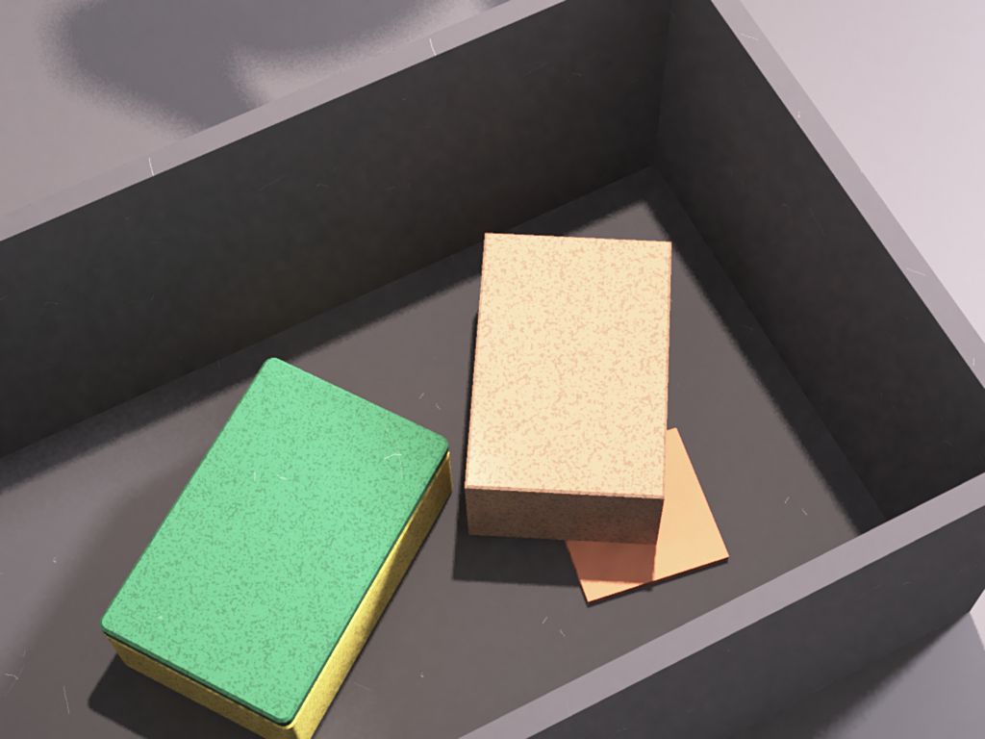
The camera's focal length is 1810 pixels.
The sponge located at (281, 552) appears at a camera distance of 548 mm.
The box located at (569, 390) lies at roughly 563 mm from the camera.
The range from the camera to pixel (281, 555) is 548 mm.
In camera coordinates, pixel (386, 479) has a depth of 558 mm.
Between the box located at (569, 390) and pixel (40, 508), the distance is 180 mm.
